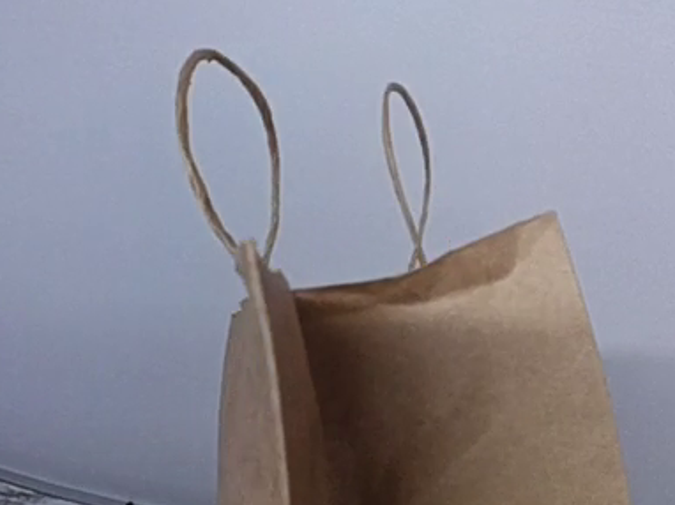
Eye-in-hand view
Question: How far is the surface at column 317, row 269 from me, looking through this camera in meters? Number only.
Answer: 0.539

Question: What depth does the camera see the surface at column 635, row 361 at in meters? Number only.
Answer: 0.481

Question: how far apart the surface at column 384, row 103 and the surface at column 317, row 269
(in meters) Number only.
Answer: 0.157

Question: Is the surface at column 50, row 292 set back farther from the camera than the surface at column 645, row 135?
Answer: Yes.

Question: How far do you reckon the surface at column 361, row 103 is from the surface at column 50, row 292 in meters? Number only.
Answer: 0.407

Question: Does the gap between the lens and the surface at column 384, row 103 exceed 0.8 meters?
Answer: No.

